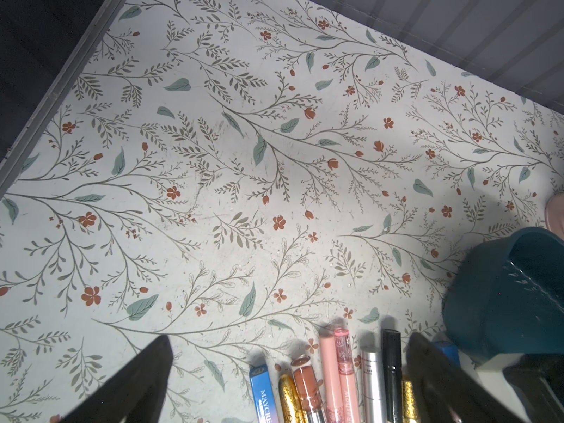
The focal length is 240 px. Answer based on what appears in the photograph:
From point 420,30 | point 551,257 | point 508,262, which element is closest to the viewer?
point 551,257

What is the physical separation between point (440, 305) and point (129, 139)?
426 millimetres

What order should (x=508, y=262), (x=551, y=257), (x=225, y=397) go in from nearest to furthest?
1. (x=225, y=397)
2. (x=551, y=257)
3. (x=508, y=262)

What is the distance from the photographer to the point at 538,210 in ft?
1.14

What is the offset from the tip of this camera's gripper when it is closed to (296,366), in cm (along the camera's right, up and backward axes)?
(1.3, -9.9, -14.9)

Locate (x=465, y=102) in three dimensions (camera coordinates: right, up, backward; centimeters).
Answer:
(29.1, 16.3, -37.0)

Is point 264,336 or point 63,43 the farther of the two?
point 63,43

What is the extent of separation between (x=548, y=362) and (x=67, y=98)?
49.0 centimetres

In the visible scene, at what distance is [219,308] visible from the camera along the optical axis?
0.26 m

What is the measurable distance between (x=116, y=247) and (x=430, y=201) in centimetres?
39.3

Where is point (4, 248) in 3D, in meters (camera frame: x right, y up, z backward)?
(-0.280, -0.035, -0.246)

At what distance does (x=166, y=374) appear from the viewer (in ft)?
0.30

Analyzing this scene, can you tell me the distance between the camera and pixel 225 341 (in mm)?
256

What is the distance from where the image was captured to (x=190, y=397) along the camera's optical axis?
0.24 metres

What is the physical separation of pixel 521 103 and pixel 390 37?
24.3 centimetres

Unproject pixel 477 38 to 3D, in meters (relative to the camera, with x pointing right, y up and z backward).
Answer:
(0.295, 0.244, -0.350)

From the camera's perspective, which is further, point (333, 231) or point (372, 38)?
point (372, 38)

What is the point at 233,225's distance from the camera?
282 millimetres

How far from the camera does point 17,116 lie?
12.03 inches

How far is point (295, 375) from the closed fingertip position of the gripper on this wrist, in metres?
0.18

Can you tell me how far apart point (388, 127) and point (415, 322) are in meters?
0.25

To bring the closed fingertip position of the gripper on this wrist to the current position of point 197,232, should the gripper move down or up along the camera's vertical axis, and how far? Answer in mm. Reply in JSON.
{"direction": "up", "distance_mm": 28}

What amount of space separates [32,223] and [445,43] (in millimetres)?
594

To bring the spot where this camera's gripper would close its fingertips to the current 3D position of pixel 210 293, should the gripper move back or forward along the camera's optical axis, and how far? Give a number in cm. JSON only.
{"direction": "forward", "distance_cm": 16.8}

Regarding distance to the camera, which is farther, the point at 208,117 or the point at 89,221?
the point at 208,117

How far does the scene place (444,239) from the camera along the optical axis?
1.037ft

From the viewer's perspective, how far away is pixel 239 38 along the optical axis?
33.6cm
